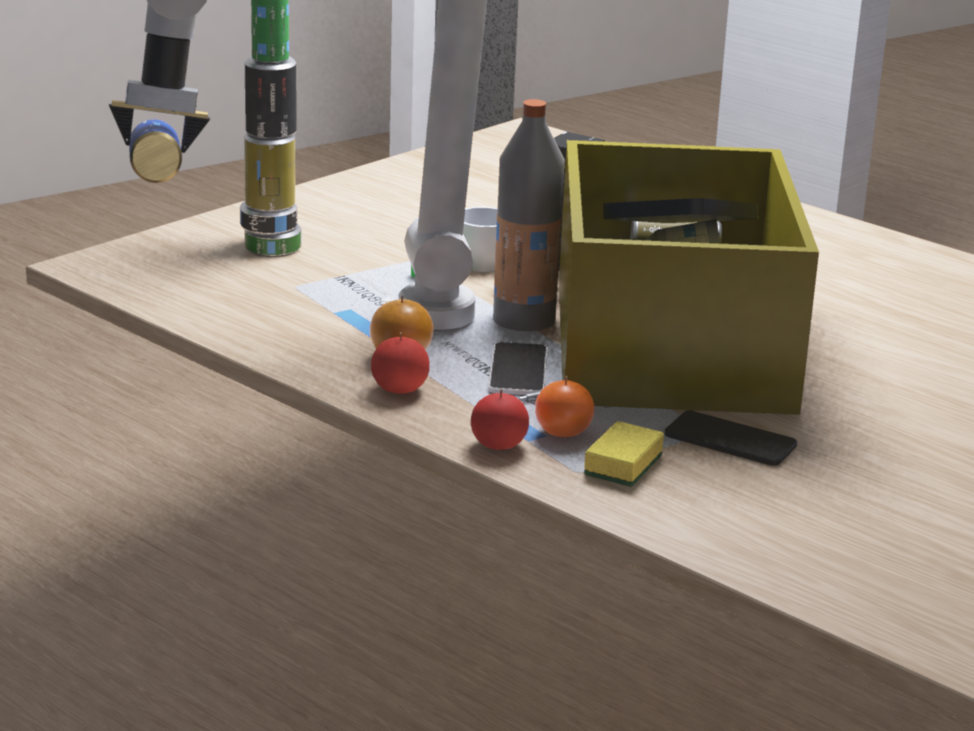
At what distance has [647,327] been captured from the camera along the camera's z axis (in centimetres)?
237.7

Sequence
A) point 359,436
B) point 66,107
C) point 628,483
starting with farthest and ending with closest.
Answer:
point 66,107 > point 359,436 > point 628,483

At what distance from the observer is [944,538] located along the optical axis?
2.15 meters

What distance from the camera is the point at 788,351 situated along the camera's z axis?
2386mm

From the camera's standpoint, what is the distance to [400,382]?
7.880 ft

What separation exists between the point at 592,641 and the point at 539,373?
0.70m

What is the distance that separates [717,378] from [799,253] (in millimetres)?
191

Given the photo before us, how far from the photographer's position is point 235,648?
9.770 ft

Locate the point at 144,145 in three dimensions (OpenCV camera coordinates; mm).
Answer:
(-434, -278, 2428)

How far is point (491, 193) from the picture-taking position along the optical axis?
314.0cm

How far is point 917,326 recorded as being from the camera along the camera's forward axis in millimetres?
2700

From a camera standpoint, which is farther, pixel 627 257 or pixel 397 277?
pixel 397 277

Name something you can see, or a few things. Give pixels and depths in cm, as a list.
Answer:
- bottle (528, 225): 256.6 cm

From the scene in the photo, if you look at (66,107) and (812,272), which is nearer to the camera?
(812,272)

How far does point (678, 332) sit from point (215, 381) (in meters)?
1.67

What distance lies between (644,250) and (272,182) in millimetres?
694

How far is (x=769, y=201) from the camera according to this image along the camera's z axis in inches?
105.82

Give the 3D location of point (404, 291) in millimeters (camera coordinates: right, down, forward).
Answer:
(-114, -103, 2654)
